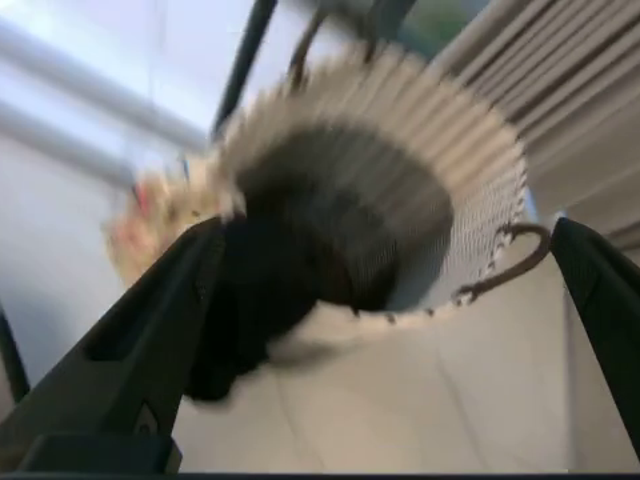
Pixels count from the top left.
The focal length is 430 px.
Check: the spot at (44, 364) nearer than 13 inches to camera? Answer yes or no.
No
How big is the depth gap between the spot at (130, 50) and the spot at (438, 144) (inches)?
Approx. 8.6 inches
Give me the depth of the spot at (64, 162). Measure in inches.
Approx. 31.5 inches
